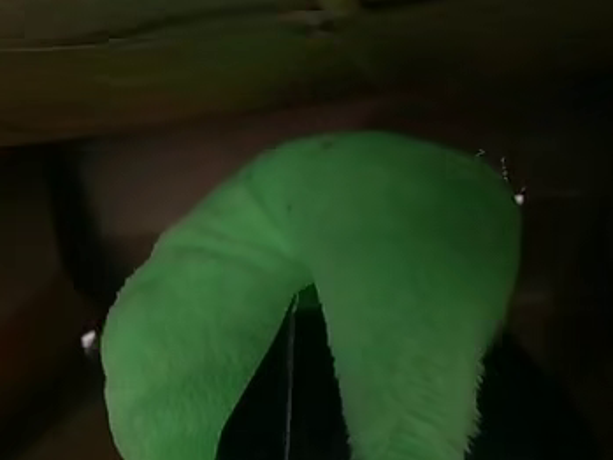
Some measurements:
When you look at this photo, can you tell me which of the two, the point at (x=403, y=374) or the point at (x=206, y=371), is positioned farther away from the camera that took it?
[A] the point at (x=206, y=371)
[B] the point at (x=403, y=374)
[A] the point at (x=206, y=371)
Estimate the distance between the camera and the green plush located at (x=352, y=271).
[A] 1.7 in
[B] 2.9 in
[B] 2.9 in
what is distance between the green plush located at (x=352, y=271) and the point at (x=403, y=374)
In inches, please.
0.6 in.
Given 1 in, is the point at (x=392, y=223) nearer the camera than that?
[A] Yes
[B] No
[B] No
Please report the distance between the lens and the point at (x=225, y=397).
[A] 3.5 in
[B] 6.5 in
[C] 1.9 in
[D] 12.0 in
[A] 3.5 in
